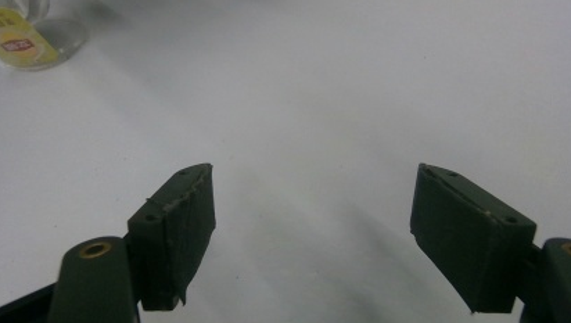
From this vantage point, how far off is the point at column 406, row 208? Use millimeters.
129

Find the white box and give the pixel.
Not visible.

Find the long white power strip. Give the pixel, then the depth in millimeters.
No long white power strip in this image.

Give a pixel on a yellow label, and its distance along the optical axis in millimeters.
column 20, row 42, 150 millimetres

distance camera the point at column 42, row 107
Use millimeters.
152

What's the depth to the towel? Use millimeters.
No towel in view.

